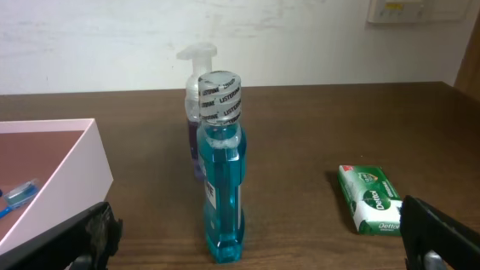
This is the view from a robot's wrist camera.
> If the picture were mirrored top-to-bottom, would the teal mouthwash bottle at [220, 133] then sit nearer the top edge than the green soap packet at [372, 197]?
no
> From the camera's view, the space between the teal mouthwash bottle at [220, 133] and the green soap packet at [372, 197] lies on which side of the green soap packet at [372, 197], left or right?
left
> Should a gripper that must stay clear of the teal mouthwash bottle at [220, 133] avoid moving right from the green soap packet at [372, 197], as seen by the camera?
no
